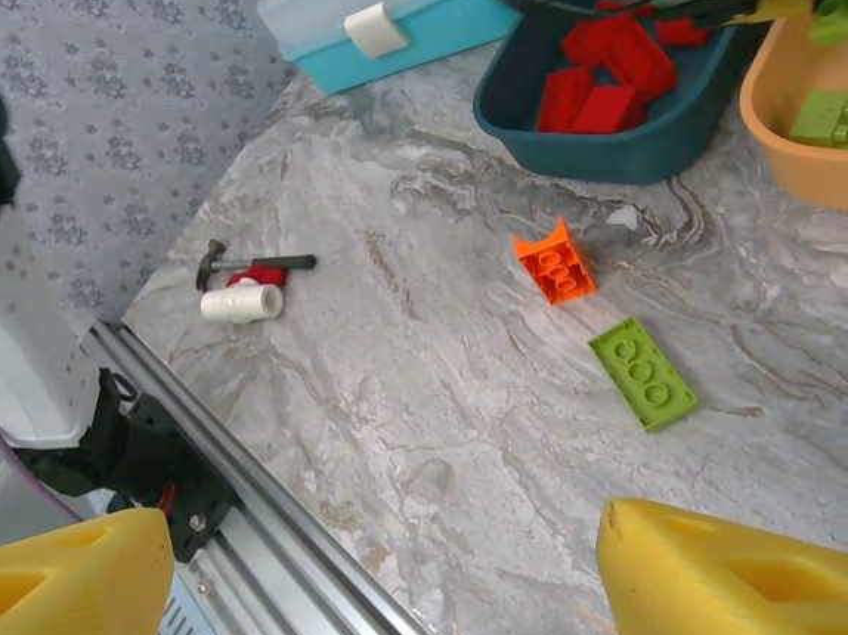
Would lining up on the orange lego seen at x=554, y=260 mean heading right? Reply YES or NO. YES.
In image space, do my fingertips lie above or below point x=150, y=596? Above.
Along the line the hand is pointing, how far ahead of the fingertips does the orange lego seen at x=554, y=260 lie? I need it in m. 0.260 m.
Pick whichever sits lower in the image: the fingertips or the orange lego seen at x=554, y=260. The fingertips.
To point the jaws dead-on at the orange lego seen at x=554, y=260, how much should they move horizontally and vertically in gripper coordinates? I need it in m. 0.108 m to the right; 0.049 m down.
